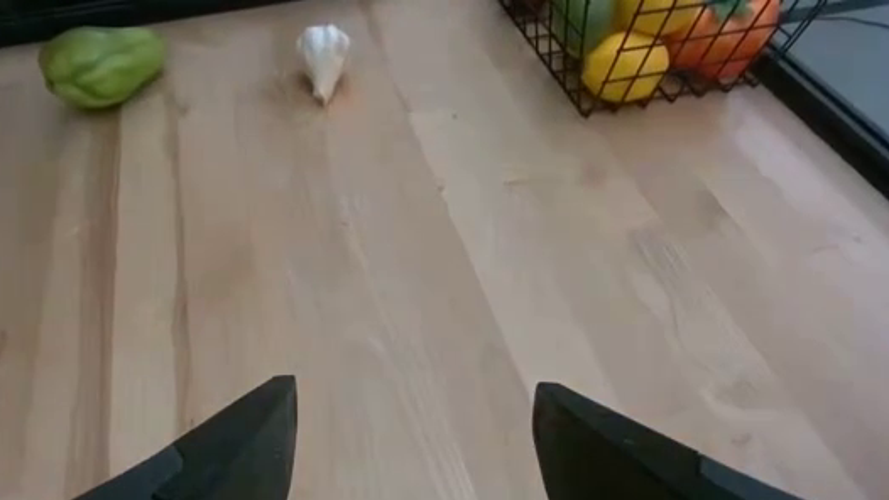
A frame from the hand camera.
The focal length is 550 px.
Would the gripper fingertips be able to reach the white garlic bulb by moving at most 71 cm in a straight line?
yes
Left or right: in which direction does the green pepper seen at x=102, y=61 need to move to be horizontally centred, with the camera kept still?
right
Name the horizontal side of the gripper, as seen in the picture, where the lemon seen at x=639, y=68 is.
right
Should the gripper go up or down in the frame to retreat from the lemon?
down
